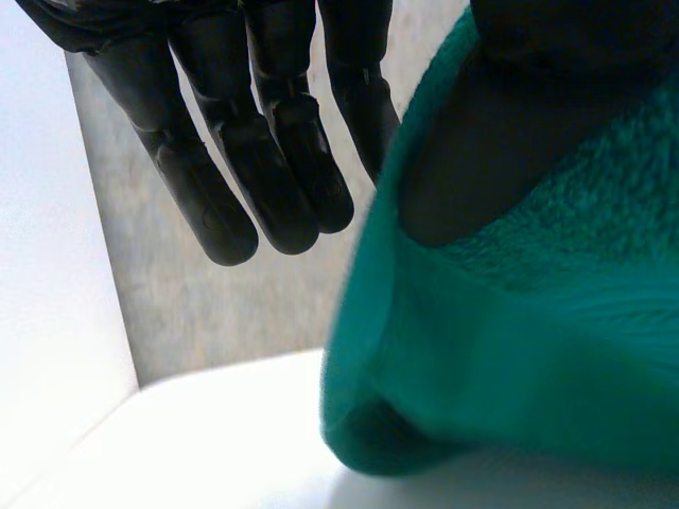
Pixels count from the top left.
Operator: Who is nearer to the camera, the spot at pixel 6,171 or the spot at pixel 70,264?
Robot: spot at pixel 6,171
Operator: Let me know the depth of the spot at pixel 166,493. Use m.
Robot: 0.309
Operator: how far away is the spot at pixel 20,189 from the spot at pixel 166,493
Use m.
Robot: 0.338
Operator: What is the Euclidean distance between the spot at pixel 42,168 and the spot at pixel 146,335 (m)?
Robot: 0.251
Operator: Camera-to-spot at pixel 42,168 range (m)?
Robot: 0.465
Operator: Please give distance of the spot at pixel 6,171 from the spot at pixel 70,264. Use m.
Robot: 0.116
Operator: i need the depth for the spot at pixel 319,290
Use m.
Robot: 0.595
